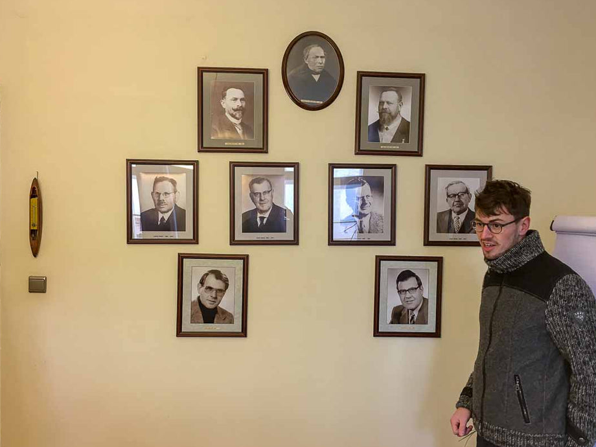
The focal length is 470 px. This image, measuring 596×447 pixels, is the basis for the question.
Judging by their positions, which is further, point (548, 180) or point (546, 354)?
point (548, 180)

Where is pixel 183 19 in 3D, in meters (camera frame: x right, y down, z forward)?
(-0.51, -0.90, 2.11)

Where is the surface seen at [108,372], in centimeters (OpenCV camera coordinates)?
(-85, 66, 212)

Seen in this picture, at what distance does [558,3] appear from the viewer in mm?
2175

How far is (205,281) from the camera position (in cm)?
211

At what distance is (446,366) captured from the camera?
2.17 metres

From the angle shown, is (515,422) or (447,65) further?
(447,65)

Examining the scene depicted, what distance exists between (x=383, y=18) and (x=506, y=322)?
4.71 ft

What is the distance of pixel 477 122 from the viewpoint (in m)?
2.17

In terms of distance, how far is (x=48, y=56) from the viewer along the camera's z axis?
2.09 metres

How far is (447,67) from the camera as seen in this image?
2.16 metres

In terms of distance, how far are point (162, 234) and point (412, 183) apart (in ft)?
3.79

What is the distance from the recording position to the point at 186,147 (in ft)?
6.94

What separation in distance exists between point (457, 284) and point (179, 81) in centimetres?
156

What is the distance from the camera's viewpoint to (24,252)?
2.11 metres

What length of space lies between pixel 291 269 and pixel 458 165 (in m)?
0.90

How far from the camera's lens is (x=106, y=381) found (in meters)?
2.12

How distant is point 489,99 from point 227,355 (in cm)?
168

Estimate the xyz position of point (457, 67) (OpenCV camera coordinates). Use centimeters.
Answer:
(73, -71, 216)

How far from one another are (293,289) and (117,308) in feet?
2.58
